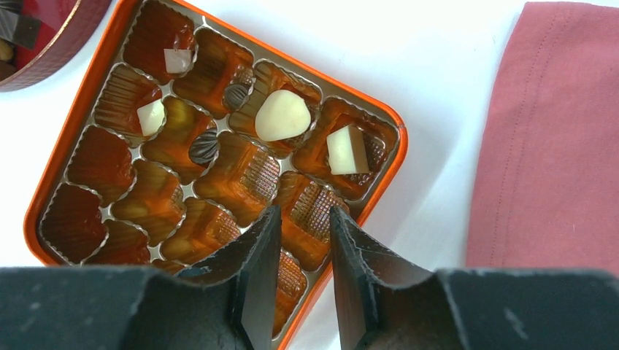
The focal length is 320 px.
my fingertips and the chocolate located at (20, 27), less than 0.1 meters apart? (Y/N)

N.

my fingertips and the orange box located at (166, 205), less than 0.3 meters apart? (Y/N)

Y.

